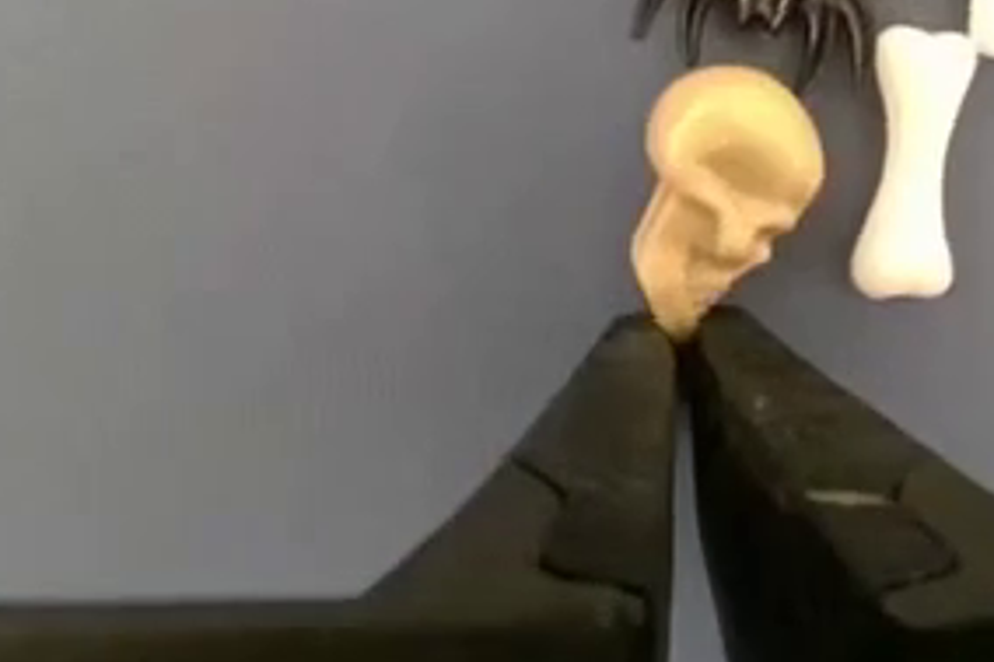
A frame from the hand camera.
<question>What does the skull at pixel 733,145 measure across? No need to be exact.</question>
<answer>roughly 19 millimeters</answer>
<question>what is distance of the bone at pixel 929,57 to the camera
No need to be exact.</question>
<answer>Its depth is about 104 millimeters.</answer>
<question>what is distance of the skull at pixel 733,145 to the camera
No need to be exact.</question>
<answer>95 millimeters, roughly.</answer>
